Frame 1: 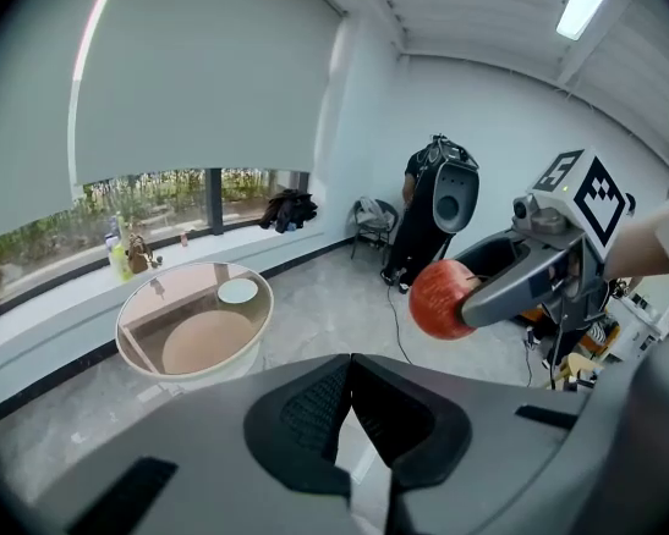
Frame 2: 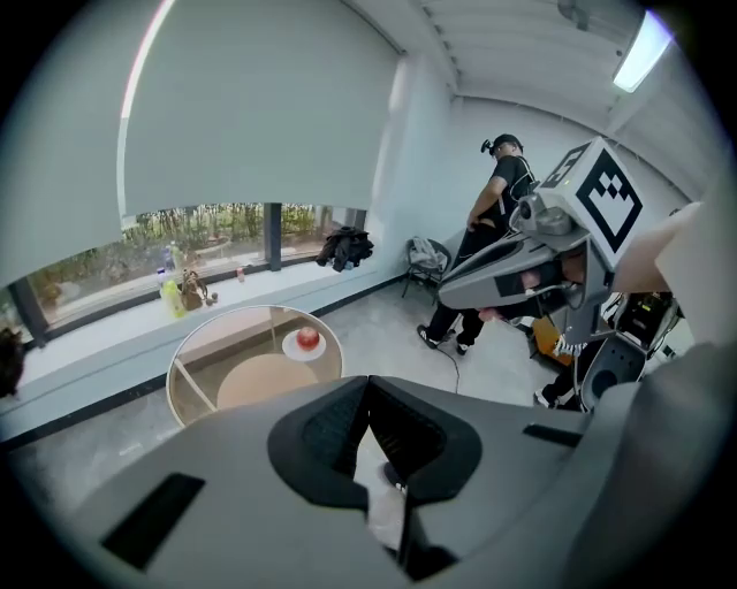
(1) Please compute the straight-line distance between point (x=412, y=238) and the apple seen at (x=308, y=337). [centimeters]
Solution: 226.1cm
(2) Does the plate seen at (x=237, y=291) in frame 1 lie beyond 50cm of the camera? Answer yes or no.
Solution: yes
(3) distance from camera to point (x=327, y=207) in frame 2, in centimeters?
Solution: 157.4cm
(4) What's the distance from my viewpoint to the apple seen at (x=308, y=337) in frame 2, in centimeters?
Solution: 60.9cm
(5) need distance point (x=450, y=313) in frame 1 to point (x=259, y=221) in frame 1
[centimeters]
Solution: 184.0cm
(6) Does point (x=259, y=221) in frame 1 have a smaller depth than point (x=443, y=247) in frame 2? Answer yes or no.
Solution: yes
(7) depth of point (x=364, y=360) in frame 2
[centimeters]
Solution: 126.2cm
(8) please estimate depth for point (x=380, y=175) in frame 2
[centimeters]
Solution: 162.4cm
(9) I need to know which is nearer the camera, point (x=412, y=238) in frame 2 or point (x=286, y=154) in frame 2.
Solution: point (x=286, y=154) in frame 2
